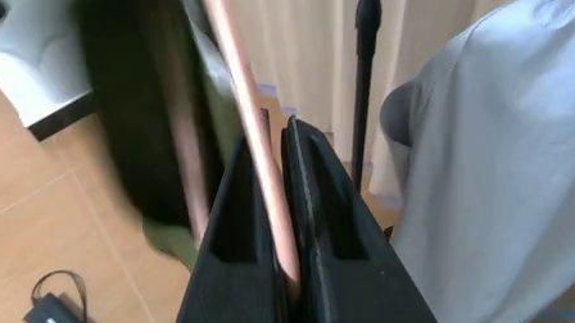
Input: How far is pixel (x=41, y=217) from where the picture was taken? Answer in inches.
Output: 55.7in
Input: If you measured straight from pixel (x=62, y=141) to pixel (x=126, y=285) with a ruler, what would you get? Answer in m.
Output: 0.764m
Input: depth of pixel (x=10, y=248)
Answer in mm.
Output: 1352mm
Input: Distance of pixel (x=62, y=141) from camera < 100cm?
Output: nope
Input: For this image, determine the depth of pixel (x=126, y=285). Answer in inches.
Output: 48.0in
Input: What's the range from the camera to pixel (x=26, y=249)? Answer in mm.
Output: 1341mm
